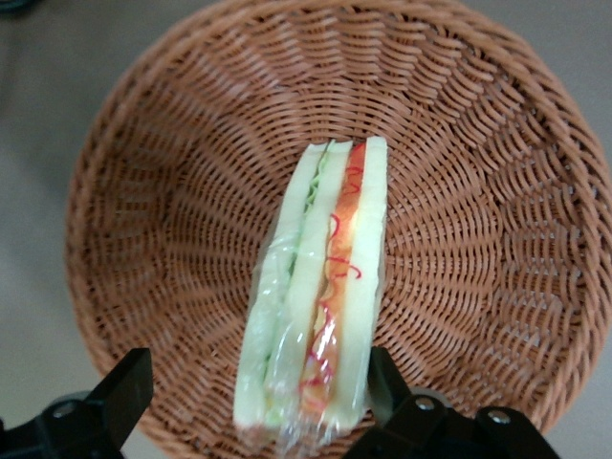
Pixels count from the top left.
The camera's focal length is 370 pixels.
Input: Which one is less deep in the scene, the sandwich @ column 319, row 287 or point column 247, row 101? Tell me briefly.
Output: The sandwich @ column 319, row 287 is nearer.
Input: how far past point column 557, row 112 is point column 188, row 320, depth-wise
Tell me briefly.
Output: Roughly 7.6 cm farther from the camera.
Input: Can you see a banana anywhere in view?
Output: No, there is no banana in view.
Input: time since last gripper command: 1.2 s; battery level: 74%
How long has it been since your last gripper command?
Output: 1.2 s
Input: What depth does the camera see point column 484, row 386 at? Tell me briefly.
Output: Depth: 21.9 cm.
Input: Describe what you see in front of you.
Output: A round, brown woven basket sits on a grey surface, with a sandwich in clear plastic inside it. The sandwich shows white bread, with green and orange-red fillings. Your two black gripper fingers reach in from the bottom of the view.
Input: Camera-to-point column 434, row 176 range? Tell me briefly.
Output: Approximately 22.3 cm.
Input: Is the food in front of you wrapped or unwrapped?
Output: Wrapped in clear plastic
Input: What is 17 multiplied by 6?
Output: 17 multiplied by 6 is 102.
